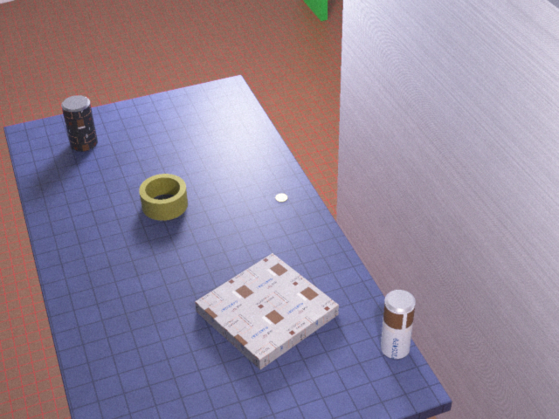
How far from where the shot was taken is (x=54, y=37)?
4032 mm

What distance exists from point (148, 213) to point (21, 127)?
0.497 meters

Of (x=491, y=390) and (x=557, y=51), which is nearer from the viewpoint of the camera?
(x=557, y=51)

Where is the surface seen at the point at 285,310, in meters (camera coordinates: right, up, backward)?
(0.011, -0.190, -1.620)

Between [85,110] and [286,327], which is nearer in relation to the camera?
[286,327]

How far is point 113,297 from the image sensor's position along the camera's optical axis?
1.694 m

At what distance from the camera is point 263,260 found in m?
1.722

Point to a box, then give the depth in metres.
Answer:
[266, 310], 1.621 metres

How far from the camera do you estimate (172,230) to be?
6.034 feet

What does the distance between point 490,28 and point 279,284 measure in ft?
2.081

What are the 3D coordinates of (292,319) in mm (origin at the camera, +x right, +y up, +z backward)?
(24, -206, -1602)

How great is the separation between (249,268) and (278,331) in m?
0.174

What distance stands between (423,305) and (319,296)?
716mm

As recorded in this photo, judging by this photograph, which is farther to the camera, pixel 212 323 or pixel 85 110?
pixel 85 110

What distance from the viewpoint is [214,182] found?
195.8 cm

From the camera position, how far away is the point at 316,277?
1.725 metres

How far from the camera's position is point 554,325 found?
1685 mm

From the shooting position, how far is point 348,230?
2.706 m
